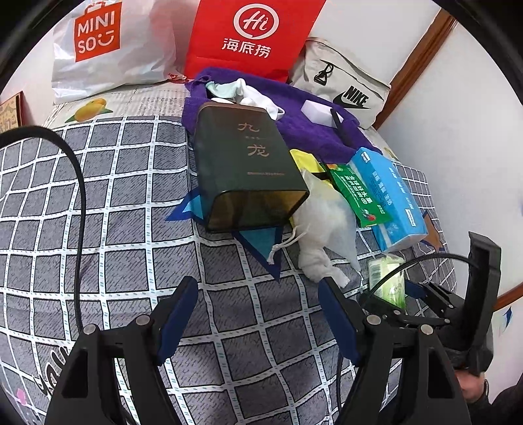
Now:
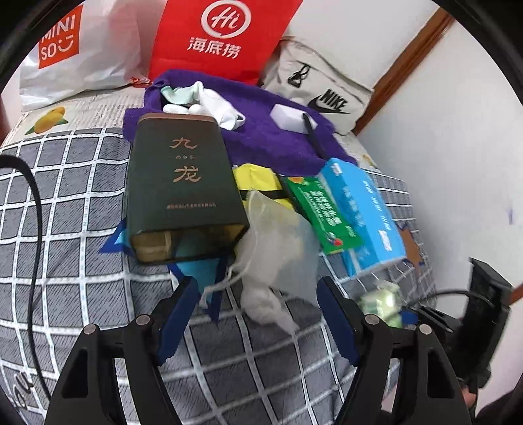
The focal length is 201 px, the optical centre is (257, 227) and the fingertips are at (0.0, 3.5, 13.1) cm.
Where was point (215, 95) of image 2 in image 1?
[256, 91]
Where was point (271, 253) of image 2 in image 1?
[323, 220]
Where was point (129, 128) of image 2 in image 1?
[189, 114]
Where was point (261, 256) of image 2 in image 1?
[315, 221]
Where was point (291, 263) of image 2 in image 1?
[338, 229]
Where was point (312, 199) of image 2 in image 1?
[347, 182]
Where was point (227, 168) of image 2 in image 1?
[286, 149]
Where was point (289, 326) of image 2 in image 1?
[343, 281]
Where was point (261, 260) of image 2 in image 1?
[316, 225]
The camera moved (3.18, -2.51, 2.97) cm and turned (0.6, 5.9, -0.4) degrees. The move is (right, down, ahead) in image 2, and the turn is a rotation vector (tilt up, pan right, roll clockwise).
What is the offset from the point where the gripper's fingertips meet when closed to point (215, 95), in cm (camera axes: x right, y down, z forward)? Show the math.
In image 1: (256, 91)
Lens distortion: too large to triangulate
Depth by eye ≈ 23.7 cm
Right of the camera ≈ -6.0 cm
Down from the camera ≈ -18.7 cm
From the fingertips = (right, down, depth) - fingertips = (-6.0, -18.7, 23.7) - (0.0, 3.5, 13.1) = (-6.0, -22.2, 10.6) cm
Between the fingers? no
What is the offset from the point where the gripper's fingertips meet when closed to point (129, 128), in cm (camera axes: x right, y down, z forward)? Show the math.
In image 1: (189, 114)
Lens distortion: too large to triangulate
Depth by eye ≈ 14.5 cm
Right of the camera ≈ -12.1 cm
Down from the camera ≈ -9.4 cm
From the fingertips = (right, down, depth) - fingertips = (-12.1, -9.4, 14.5) - (0.0, 3.5, 13.1) = (-12.1, -12.9, 1.4) cm
Between the fingers? no
